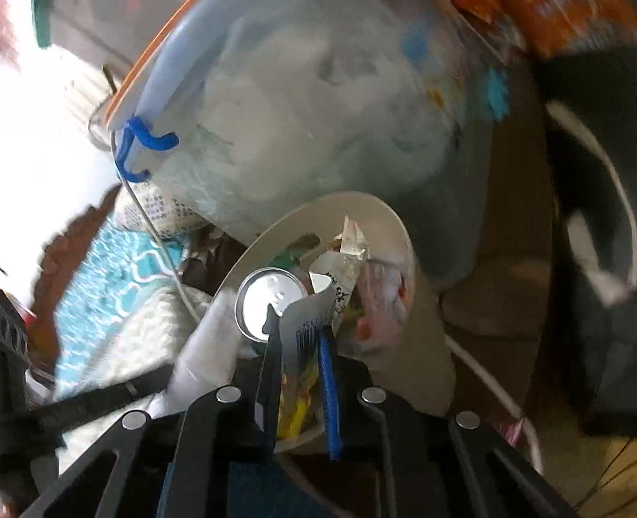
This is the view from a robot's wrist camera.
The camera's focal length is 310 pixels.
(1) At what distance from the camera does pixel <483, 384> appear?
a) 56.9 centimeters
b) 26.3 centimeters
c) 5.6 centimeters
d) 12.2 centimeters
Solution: b
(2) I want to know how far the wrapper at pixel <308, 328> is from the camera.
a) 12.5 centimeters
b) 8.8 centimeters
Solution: a
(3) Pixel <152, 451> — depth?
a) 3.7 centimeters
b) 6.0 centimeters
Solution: b
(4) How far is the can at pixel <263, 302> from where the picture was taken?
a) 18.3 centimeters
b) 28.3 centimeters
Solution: a
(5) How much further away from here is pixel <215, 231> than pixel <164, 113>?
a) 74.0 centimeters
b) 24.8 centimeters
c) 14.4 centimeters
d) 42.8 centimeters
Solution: d
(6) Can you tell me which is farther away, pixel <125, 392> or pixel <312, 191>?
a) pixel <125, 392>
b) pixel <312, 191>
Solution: b
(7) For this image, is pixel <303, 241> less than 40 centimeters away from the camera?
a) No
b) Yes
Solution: b
